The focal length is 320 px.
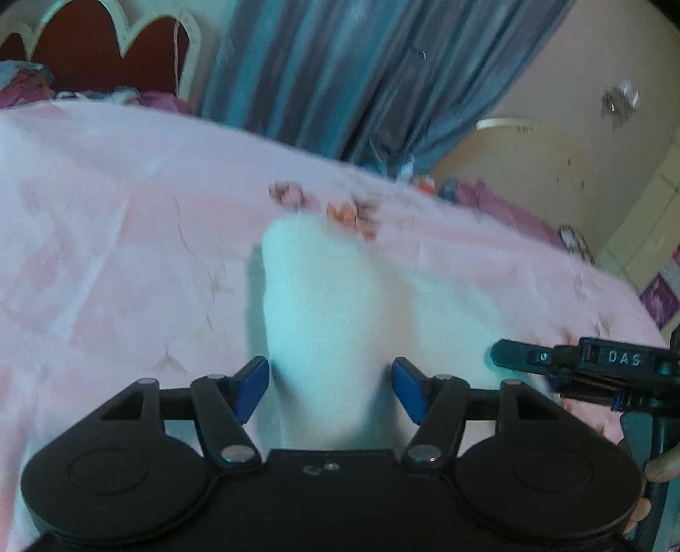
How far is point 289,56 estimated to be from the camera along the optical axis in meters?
1.077

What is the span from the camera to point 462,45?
1066 millimetres

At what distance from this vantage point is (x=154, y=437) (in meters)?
0.059

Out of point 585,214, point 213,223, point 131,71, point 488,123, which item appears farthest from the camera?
point 585,214

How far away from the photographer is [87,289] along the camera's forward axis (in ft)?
0.549

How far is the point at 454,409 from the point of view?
0.266 ft

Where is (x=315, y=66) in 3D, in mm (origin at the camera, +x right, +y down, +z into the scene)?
(-72, -970, 1134)

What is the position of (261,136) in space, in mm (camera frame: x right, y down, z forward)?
(-326, -704, 1329)

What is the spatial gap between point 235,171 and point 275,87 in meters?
1.147

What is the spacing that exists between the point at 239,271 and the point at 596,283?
905mm

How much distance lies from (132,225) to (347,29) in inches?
52.92

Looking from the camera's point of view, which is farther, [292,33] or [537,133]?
[537,133]

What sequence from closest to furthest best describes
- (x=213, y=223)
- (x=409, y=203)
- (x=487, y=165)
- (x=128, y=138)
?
1. (x=213, y=223)
2. (x=128, y=138)
3. (x=409, y=203)
4. (x=487, y=165)

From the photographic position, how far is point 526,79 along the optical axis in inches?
46.15

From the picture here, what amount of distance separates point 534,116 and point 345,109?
109.7 centimetres

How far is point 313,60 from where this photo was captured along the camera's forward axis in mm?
1111

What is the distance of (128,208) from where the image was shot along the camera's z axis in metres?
0.220

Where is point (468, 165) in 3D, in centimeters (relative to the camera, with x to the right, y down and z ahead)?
(75.6, -67.9, 154.4)

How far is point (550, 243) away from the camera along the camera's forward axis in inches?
65.92

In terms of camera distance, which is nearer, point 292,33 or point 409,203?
point 409,203

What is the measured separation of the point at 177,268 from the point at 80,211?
109mm

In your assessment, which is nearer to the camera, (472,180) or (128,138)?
(128,138)

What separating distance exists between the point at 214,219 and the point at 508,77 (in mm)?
1660
